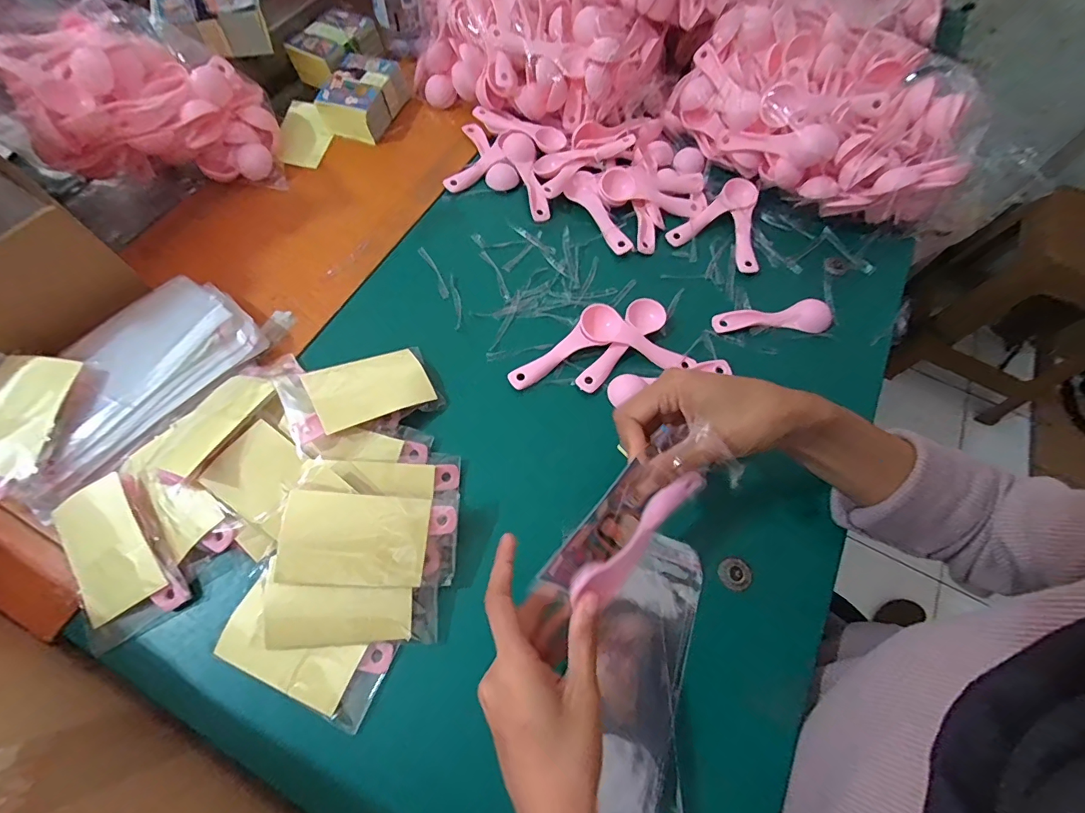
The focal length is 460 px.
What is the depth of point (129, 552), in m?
0.322
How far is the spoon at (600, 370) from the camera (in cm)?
42.2
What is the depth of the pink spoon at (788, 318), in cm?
43.7
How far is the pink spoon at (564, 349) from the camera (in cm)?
41.4
